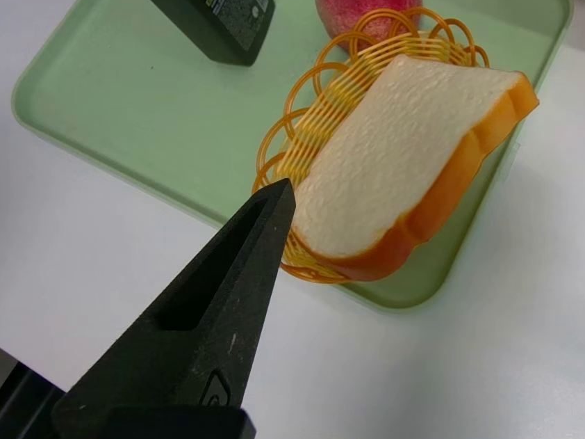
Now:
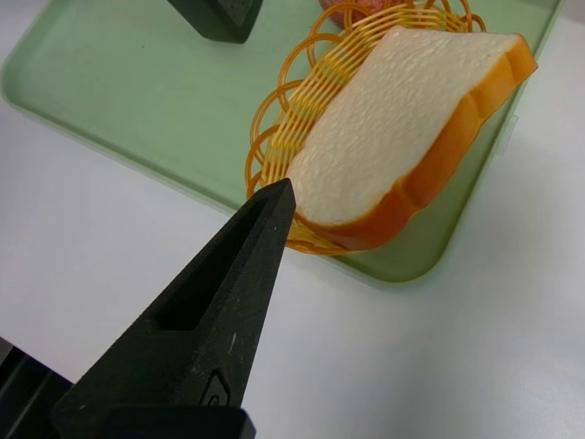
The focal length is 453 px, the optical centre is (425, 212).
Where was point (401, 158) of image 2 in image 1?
[405, 193]
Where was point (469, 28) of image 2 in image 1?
[472, 59]
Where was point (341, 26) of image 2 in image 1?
[347, 53]
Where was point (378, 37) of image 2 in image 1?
[383, 64]
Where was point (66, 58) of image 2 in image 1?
[76, 79]
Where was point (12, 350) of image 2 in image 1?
[16, 365]
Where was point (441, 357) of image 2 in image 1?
[441, 383]
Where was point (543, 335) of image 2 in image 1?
[542, 363]
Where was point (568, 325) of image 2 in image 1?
[567, 354]
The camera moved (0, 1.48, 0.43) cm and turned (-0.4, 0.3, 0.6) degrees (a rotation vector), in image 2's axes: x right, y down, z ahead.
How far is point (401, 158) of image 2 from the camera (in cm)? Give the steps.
Same point in image 1: (405, 193)
Lens distortion: small
Corrected for the turn = (405, 193) rotated by (0.4, -0.3, -0.6) degrees = (402, 190)
Parallax in y = 190 − 158 = 32 px
Pixels from centre = 190 − 212 = -22 px
Depth = (focal length × move down − pixels from centre × move ahead) ÷ parallax = (453 × 1.48 − (-22) × 0.43) ÷ 32 = (670.44 − (-9.46)) ÷ 32 = 679.9 ÷ 32 = 21.2 cm
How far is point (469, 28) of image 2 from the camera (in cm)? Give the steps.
Same point in image 1: (472, 59)
Lens distortion: small
Corrected for the turn = (472, 59) rotated by (0.4, -0.3, -0.6) degrees = (468, 55)
Parallax in y = 55 − 28 = 27 px
Pixels from centre = 55 − 212 = -157 px
Depth = (focal length × move down − pixels from centre × move ahead) ÷ parallax = (453 × 1.48 − (-157) × 0.43) ÷ 27 = (670.44 − (-67.51)) ÷ 27 = 737.95 ÷ 27 = 27.3 cm
